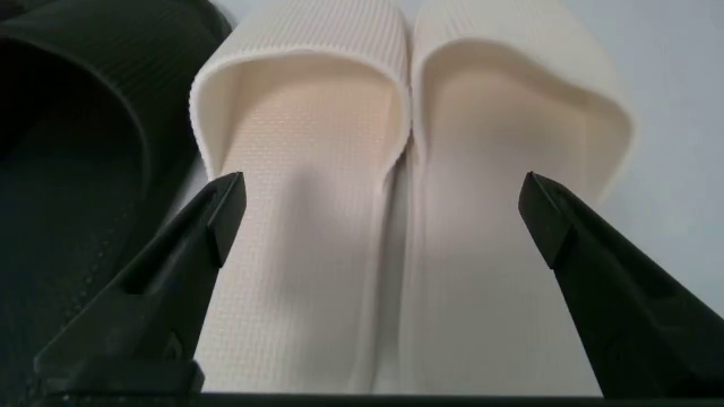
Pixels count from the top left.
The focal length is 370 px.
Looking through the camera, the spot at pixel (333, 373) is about 15 centimeters away.
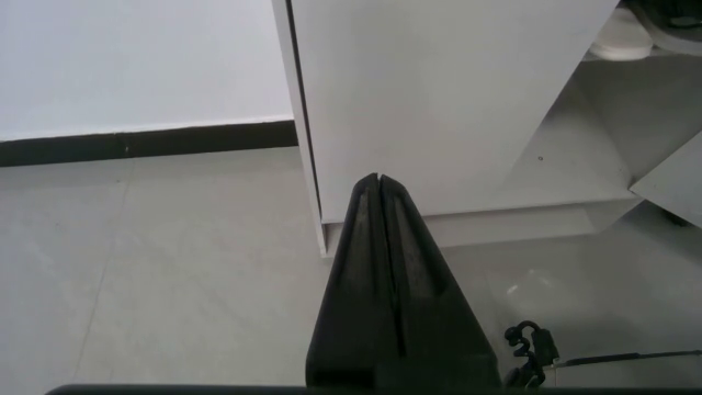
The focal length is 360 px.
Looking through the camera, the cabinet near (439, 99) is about 28 centimeters away.
